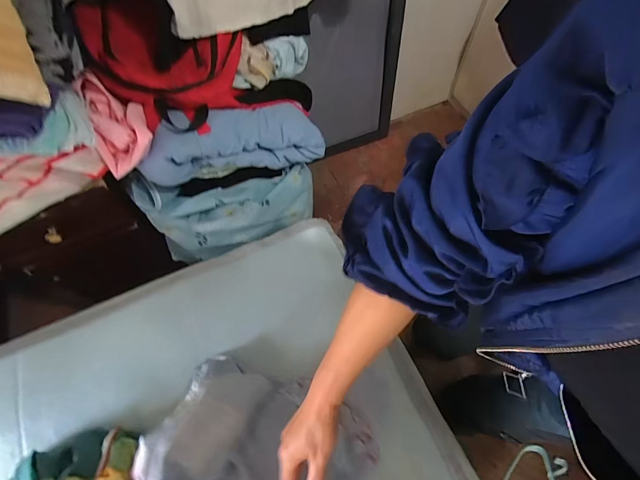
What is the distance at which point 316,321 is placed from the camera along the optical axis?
714 millimetres

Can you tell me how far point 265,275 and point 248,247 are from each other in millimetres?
97

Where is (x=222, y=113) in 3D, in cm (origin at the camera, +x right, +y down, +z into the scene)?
(-20.2, -26.3, 69.0)

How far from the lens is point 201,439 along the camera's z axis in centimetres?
45.2

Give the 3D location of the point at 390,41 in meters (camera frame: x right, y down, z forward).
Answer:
(0.247, -0.696, 1.165)

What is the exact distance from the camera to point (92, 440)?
1.963 ft

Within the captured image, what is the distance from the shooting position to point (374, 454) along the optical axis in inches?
21.62

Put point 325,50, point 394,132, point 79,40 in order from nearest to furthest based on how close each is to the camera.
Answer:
point 79,40 → point 325,50 → point 394,132

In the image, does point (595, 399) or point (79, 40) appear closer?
point (595, 399)

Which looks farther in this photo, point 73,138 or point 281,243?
point 281,243

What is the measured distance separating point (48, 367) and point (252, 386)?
17.22 inches

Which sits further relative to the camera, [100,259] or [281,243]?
[100,259]

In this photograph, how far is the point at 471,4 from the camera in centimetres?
137.5

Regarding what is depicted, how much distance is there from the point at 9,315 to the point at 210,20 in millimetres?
1169

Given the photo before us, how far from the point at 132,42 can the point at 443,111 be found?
1335 mm

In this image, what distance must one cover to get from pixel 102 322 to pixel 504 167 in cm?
78.3

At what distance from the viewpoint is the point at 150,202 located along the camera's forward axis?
766 mm

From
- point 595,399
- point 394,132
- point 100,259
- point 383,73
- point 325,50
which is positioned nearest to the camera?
point 595,399

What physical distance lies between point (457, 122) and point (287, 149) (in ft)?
3.945

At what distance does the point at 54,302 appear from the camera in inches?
48.33

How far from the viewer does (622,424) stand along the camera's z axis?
0.233 m

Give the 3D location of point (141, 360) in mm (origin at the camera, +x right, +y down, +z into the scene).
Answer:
(-360, 243, 673)

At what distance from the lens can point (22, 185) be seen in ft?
2.070
